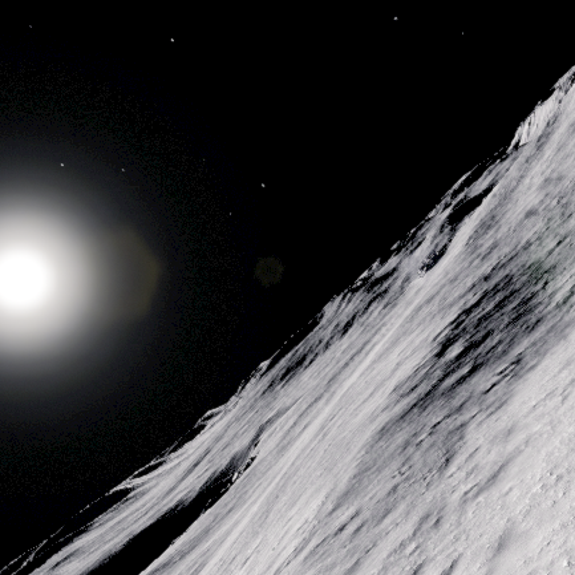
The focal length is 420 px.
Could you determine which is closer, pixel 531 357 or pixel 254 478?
pixel 531 357

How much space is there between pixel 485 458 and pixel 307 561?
6770 mm

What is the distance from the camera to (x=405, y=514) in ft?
34.1

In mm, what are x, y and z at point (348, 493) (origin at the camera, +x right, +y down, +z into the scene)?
(2342, 7442, 15617)

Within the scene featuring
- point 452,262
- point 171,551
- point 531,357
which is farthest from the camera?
point 452,262

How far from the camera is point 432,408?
55.4 feet

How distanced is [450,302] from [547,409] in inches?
1246

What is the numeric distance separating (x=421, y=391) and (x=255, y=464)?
67.6 meters

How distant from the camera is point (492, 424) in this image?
11.2m

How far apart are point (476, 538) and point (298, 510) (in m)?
15.6

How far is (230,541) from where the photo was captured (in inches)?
1497

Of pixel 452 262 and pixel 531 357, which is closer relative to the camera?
pixel 531 357

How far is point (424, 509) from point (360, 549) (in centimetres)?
227

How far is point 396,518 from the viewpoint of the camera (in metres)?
10.7

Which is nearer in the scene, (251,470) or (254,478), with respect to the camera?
(254,478)

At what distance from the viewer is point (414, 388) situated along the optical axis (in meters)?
21.6

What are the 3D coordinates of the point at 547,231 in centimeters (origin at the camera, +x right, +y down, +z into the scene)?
(2254, -480, 3396)

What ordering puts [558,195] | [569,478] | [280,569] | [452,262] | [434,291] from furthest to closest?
[452,262], [434,291], [558,195], [280,569], [569,478]

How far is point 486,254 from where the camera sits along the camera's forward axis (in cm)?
5026

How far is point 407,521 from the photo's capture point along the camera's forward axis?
999cm

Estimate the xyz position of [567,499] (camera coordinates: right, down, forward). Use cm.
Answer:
(400, 301, 573)

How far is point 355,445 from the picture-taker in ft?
70.0

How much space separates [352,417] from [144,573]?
194 feet
